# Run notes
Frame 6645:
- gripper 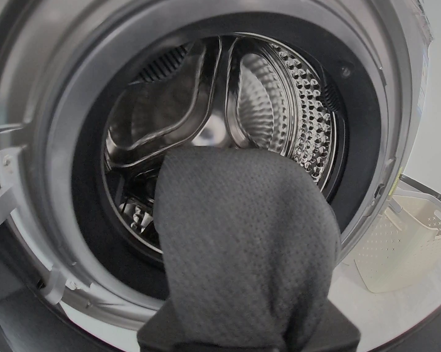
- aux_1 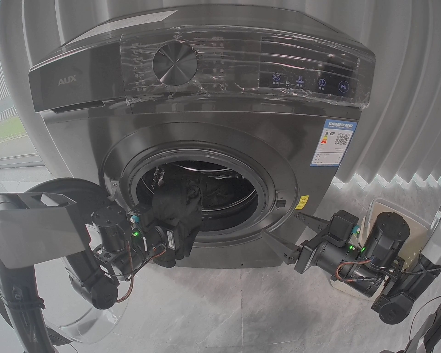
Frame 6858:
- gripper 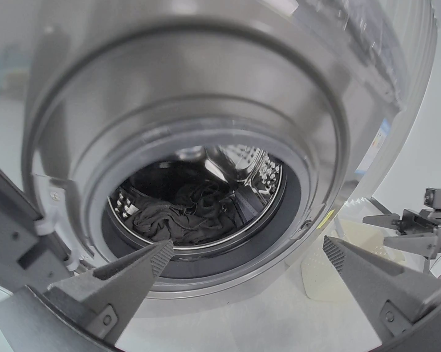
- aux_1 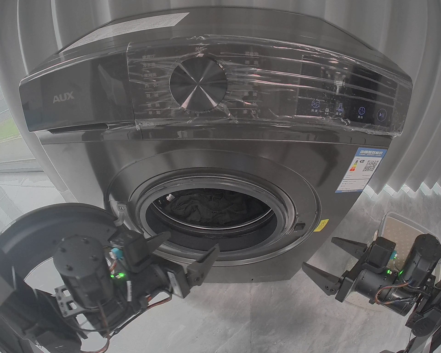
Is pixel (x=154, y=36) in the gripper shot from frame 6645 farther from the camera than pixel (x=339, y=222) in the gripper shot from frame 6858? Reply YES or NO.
NO
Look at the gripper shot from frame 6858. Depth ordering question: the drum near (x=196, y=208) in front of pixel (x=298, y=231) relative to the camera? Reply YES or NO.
NO
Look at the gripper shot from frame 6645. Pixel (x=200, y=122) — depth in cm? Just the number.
33.1
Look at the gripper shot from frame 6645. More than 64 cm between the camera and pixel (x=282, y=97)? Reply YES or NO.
NO
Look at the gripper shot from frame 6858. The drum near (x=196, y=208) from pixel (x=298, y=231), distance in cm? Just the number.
25.9
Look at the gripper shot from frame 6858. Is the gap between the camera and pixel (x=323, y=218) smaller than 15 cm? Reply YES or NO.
NO
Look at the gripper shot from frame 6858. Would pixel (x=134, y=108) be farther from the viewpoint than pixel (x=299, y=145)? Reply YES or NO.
NO
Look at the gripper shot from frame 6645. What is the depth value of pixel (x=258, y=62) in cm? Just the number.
33.5
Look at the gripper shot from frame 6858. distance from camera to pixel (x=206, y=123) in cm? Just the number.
12.0
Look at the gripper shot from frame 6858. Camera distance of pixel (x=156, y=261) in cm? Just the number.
8.8
